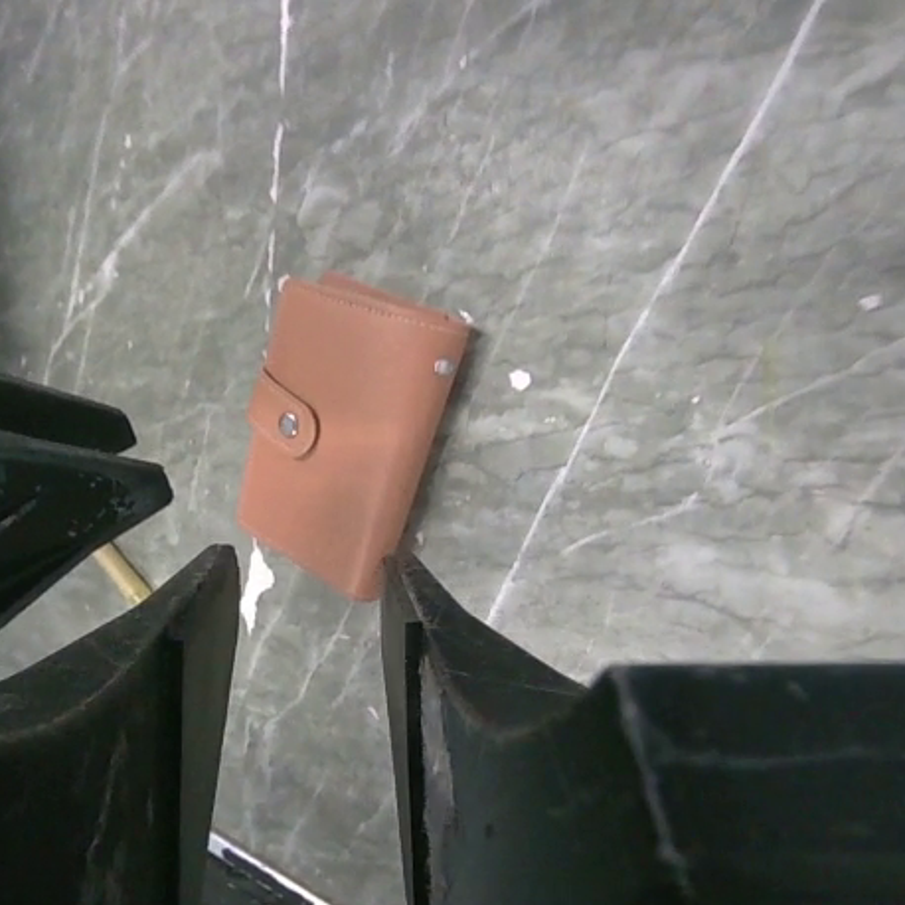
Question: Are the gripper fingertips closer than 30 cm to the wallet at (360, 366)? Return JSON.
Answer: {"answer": true}

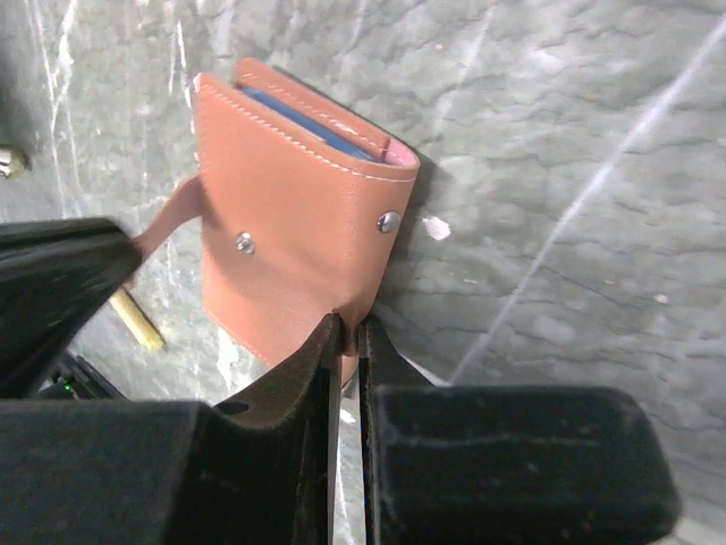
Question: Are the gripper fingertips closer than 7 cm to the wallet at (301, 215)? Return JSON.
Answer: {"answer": true}

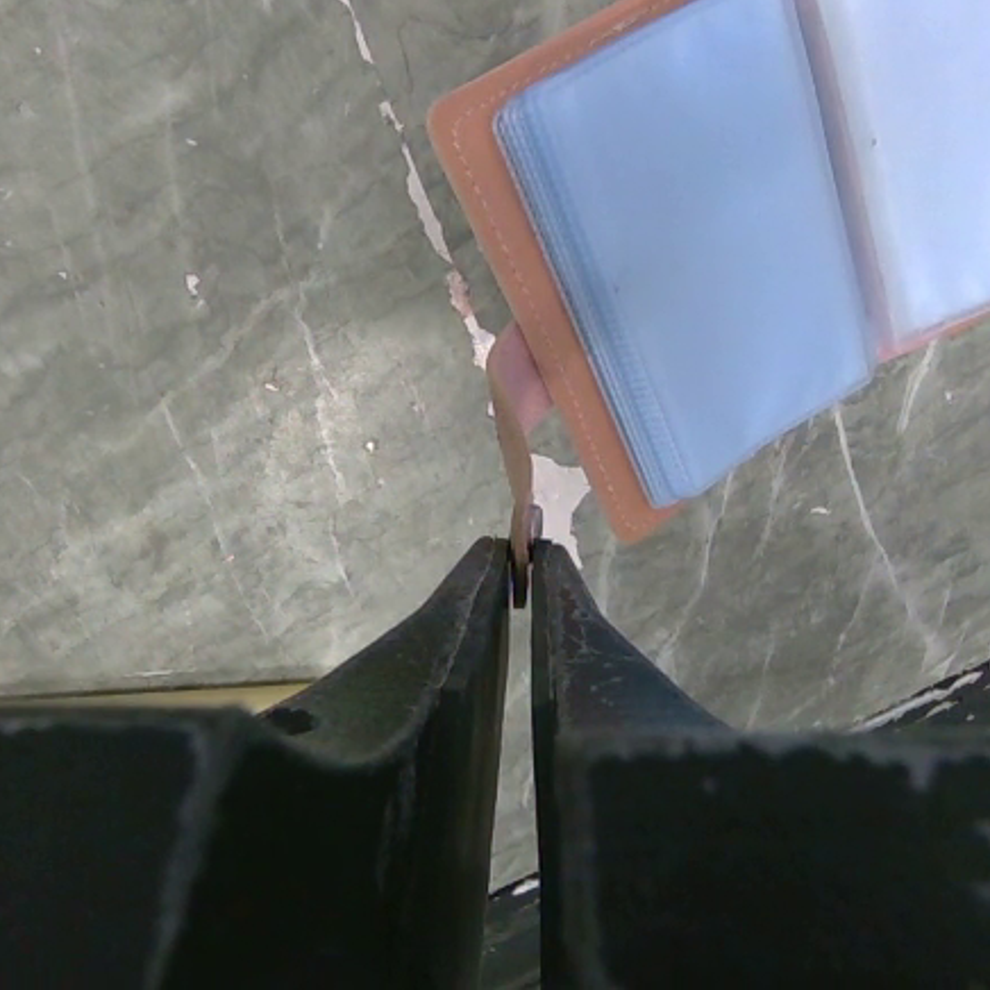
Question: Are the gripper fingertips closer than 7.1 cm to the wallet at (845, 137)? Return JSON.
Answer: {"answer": false}

